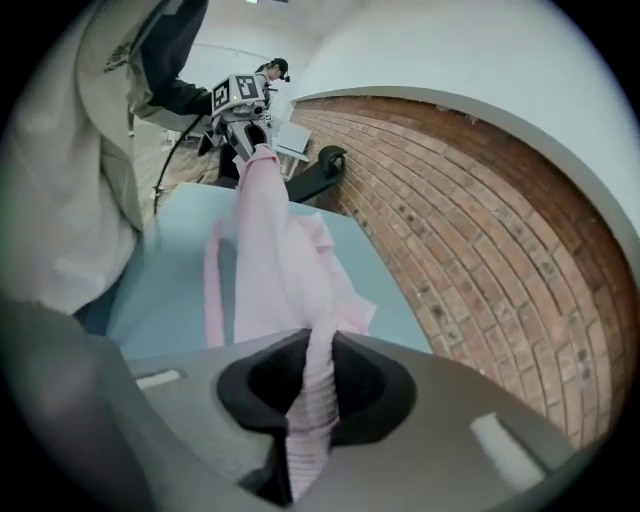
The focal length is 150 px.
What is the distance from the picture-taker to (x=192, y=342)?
18.0 cm

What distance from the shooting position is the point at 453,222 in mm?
408

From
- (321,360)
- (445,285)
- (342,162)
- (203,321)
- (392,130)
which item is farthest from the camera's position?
(342,162)

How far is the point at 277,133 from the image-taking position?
131.7 centimetres

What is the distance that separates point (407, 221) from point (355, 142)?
677mm

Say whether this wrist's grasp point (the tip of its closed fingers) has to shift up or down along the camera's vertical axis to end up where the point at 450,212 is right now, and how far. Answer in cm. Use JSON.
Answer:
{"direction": "up", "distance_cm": 20.3}

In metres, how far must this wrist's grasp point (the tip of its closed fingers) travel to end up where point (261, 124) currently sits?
0.390

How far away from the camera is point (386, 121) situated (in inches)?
24.76

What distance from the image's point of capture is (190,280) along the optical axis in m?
0.241

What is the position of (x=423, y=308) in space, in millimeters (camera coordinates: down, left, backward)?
(190, -366, -472)

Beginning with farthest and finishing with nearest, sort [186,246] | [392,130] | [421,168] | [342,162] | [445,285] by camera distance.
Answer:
1. [342,162]
2. [392,130]
3. [421,168]
4. [445,285]
5. [186,246]

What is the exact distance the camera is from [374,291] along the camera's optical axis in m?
0.480

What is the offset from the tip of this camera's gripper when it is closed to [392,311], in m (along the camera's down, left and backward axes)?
(0.129, -0.237, -0.347)

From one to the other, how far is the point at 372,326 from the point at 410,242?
0.362 metres

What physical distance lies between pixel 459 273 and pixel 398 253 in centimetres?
24.5

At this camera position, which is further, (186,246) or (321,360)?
(186,246)

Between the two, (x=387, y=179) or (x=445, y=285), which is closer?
(x=445, y=285)

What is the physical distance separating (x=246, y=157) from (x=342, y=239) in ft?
1.459

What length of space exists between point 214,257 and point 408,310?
0.627 m

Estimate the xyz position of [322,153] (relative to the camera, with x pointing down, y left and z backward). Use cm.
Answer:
(-65.0, 0.0, -84.9)

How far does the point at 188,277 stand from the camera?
0.795 ft

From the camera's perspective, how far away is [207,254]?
29.5 cm

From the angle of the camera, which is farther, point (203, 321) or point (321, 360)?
point (203, 321)

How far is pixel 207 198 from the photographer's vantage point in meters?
0.407

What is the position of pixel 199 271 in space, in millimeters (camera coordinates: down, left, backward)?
(32, 255, -262)

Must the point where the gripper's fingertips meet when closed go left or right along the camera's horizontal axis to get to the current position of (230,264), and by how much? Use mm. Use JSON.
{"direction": "left", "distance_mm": 198}

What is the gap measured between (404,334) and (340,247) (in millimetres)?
368
